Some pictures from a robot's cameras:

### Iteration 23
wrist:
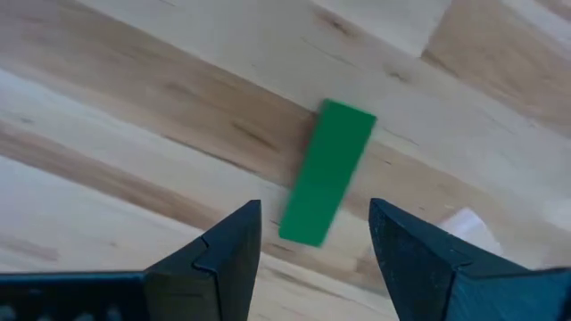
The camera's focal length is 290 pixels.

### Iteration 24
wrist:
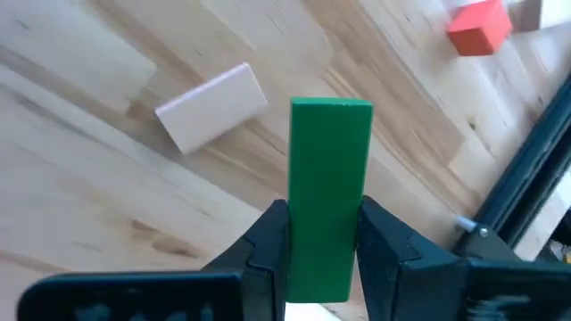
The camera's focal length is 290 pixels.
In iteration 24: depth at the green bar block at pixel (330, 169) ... 8.9 cm.
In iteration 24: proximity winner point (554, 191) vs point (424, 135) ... Point (424, 135).
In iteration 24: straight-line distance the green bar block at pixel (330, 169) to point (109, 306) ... 6.5 cm.
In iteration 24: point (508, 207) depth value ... 32.3 cm.
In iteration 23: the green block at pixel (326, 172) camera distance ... 14.8 cm.
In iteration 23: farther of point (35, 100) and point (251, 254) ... Point (35, 100).
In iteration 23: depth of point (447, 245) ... 6.9 cm.
